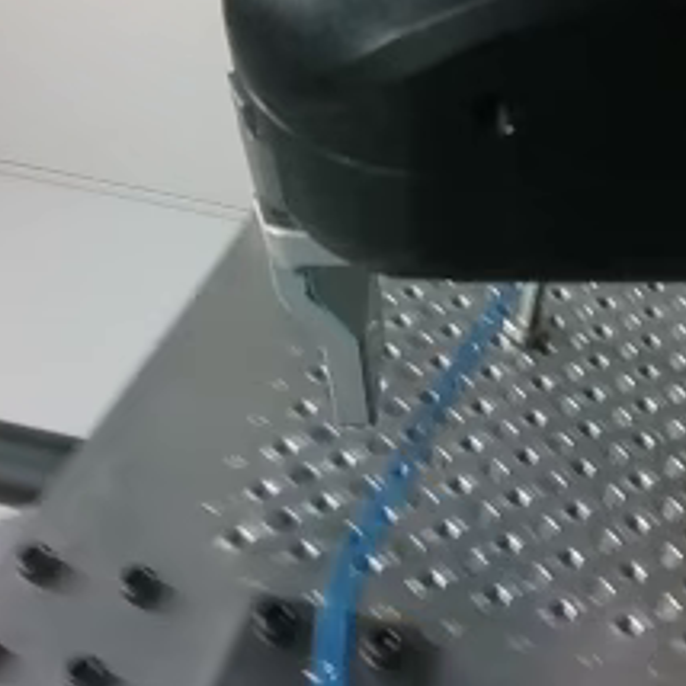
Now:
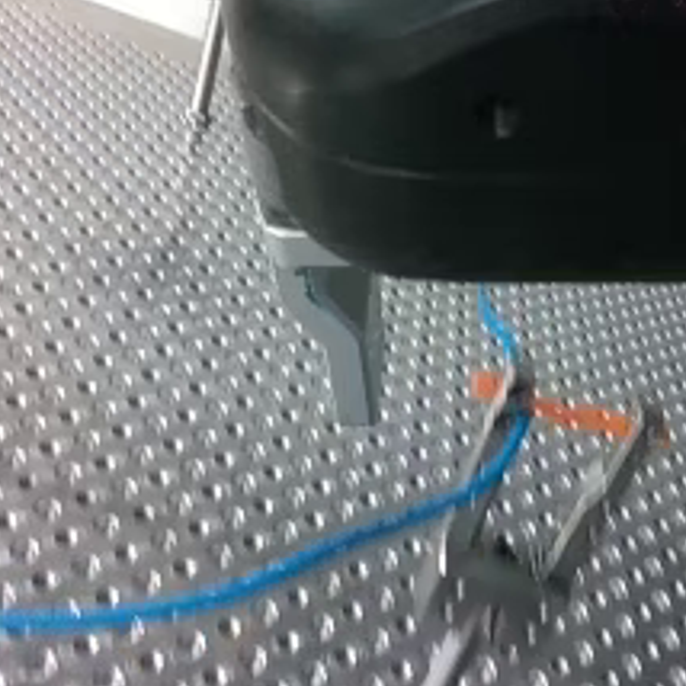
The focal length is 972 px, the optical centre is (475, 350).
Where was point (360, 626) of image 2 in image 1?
out of view
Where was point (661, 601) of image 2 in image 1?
out of view
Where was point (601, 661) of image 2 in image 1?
out of view
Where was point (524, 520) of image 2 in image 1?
out of view
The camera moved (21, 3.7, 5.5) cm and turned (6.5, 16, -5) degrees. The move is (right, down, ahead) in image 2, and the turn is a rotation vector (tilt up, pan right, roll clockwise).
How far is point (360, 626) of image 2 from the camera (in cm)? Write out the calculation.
In image 1: out of view, so can't triangulate
Depth by eye ≈ 34.6 cm
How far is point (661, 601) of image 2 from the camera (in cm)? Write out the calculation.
In image 1: out of view, so can't triangulate
Depth by eye ≈ 41.8 cm
